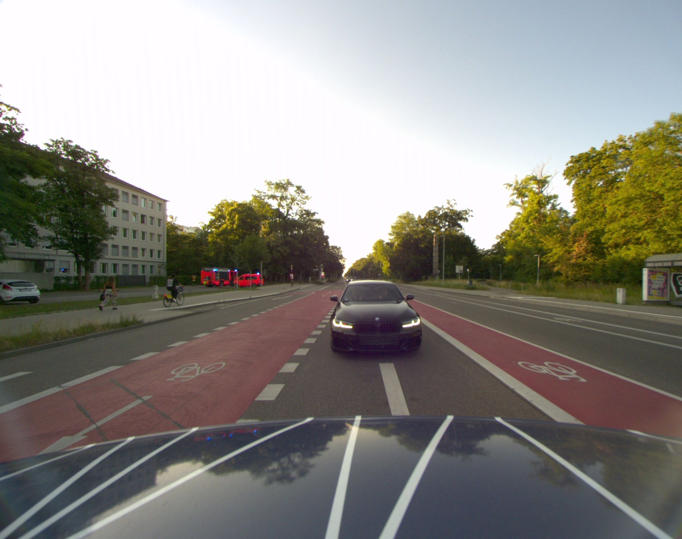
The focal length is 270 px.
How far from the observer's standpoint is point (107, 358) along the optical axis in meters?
6.40

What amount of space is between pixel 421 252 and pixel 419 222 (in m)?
8.23

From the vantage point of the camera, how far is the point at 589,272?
26.7 metres

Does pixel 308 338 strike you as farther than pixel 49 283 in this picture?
No

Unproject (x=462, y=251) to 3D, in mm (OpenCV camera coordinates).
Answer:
(27984, -4069, 60467)

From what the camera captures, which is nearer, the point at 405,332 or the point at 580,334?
the point at 405,332

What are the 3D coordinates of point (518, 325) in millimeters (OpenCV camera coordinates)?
(6383, 1993, 9197)

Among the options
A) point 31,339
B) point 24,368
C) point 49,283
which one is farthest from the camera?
point 49,283

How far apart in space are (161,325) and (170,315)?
2101mm

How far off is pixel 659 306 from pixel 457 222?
52.1 m

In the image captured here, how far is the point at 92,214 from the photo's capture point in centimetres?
3160

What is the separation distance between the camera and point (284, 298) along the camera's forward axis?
2190 cm

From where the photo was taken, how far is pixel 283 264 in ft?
180

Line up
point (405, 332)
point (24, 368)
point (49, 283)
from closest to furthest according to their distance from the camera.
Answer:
point (405, 332), point (24, 368), point (49, 283)

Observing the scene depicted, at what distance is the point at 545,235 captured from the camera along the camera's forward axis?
3079 centimetres

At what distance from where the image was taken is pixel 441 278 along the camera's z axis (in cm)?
5251

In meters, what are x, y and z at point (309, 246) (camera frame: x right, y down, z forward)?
(-6.14, -4.51, 56.18)

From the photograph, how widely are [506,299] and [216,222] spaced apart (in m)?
68.2

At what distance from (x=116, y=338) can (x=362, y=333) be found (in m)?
8.14

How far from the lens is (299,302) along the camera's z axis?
62.0 ft

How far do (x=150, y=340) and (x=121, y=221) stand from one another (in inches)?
2143

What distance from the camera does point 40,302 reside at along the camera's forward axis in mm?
17844

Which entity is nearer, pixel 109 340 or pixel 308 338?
pixel 308 338
